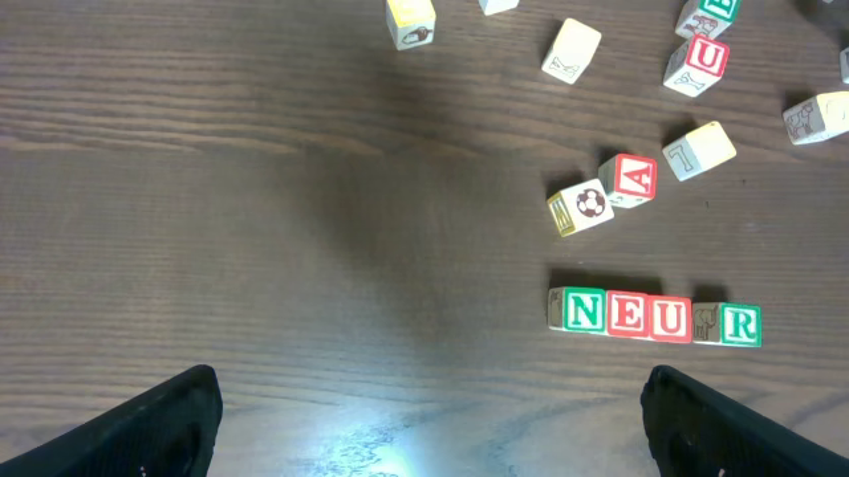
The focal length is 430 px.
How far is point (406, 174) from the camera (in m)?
0.33
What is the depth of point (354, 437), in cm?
29.2
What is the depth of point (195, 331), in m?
0.30
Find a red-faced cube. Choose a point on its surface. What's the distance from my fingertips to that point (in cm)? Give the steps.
Where the fingertips would meet: at (422, 391), depth ≈ 9.5 cm
Red-faced cube: at (629, 171), depth ≈ 30.6 cm
Ahead = object depth − fingertip depth = 30.6 − 9.5 = 21.1 cm
Right of the fingertips ≈ 14.5 cm
Down from the fingertips ≈ -8.2 cm
Straight-line distance = √(ahead² + right² + down²) = √(21.1² + 14.5² + (-8.2)²) = 26.9 cm
